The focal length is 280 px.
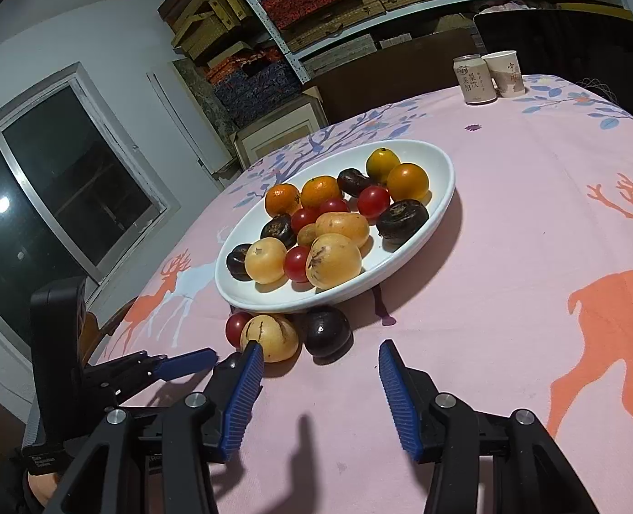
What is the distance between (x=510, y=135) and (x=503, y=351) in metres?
0.293

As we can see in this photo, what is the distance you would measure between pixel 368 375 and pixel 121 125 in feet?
5.411

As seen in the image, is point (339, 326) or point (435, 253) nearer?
point (339, 326)

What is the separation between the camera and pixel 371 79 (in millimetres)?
1150

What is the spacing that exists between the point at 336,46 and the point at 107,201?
4.748 feet

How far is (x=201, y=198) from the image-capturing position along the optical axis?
5.055 feet

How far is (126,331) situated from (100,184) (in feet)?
4.321

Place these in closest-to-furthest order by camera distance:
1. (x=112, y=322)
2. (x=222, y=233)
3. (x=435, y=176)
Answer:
(x=435, y=176)
(x=222, y=233)
(x=112, y=322)

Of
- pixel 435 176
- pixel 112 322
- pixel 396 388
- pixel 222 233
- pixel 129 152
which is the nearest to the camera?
pixel 396 388

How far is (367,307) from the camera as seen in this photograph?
19.4 centimetres

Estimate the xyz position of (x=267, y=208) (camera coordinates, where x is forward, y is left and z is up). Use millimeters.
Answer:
(331, 59, 58)

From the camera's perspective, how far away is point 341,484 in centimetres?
10.7

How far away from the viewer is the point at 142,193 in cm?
135.1

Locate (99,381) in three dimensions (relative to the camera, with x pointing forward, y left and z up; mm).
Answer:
(141, 156, -85)

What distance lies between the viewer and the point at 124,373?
0.165 m

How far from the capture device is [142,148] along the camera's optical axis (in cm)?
123.4

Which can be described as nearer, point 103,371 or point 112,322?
point 103,371

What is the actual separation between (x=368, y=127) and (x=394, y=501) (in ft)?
1.923

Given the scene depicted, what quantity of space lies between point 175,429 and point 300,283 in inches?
7.24

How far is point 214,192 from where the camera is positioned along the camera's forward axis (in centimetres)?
160.7

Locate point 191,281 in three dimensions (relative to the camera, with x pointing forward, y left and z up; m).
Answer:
(0.378, 0.181, -0.034)

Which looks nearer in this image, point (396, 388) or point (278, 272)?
point (396, 388)

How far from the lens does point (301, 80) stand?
1.312 meters
